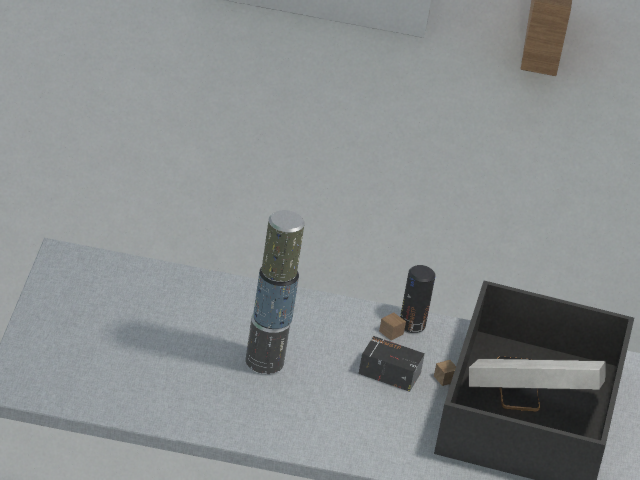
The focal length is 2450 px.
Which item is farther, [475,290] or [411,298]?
[475,290]

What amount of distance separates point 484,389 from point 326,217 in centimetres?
193.4

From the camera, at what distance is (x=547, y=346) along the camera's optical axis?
4798mm

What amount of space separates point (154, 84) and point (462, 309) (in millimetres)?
1239

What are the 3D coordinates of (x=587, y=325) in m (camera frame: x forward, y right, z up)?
(4.748, 0.519, -0.166)

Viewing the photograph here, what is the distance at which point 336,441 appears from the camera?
14.767ft

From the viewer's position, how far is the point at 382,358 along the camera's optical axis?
182.41 inches

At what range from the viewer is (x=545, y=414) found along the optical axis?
15.213 ft

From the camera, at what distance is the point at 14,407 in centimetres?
446.2

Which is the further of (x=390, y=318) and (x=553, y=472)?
(x=390, y=318)

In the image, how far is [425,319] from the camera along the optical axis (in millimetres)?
4780

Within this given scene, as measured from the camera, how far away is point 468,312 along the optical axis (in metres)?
6.296

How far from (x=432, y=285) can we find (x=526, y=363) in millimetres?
252

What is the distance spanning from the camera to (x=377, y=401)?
4.609m

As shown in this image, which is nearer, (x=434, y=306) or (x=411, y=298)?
(x=411, y=298)

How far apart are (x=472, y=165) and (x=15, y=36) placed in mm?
1383

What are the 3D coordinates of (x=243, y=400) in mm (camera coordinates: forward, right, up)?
(4561, -143, -299)
